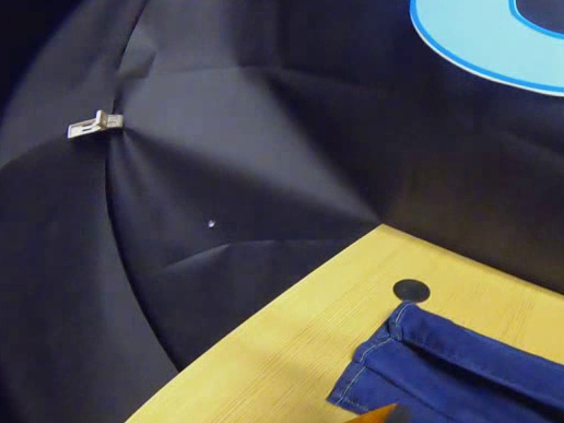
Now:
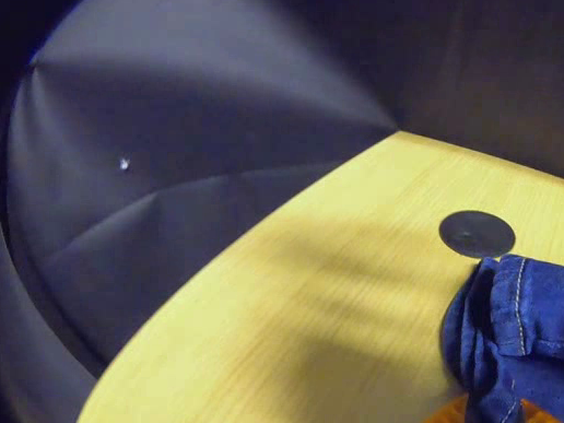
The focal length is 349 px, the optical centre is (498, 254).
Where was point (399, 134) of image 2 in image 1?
[381, 227]
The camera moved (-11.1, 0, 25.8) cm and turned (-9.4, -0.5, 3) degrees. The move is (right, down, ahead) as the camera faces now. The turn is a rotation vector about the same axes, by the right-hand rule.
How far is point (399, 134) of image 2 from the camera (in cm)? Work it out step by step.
Match in image 1: (381, 227)
Lens distortion: too large to triangulate
Depth ≈ 33.9 cm
